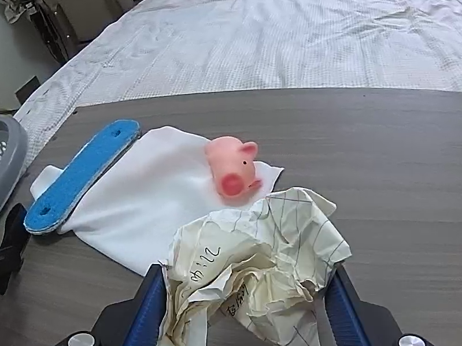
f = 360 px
**If a cloth is pulled across the picture starting from the left edge, which gets covered first: the blue sponge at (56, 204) or the pink toy pig?**
The blue sponge

**In this photo, which way should my eyes move to go from the pink toy pig to the blue sponge, left or right?**
Left

**In normalised coordinates running from -1 at the left edge to +1 at the right edge, is the white cloth at (158, 188)'s horizontal coordinate positive or negative?**
Negative

